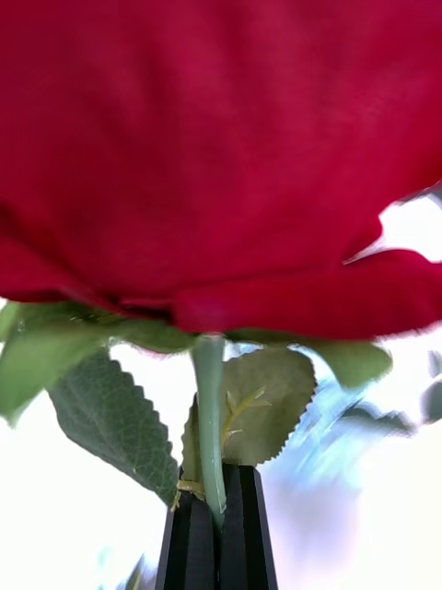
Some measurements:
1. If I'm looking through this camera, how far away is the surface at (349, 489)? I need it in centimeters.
41.0cm
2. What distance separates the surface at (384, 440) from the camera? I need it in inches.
18.3in
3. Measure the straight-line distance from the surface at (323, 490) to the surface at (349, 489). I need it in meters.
0.035m
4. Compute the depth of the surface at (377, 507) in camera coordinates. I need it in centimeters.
40.6cm
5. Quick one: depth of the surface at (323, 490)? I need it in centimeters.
39.9cm
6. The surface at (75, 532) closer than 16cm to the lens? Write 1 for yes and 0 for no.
0
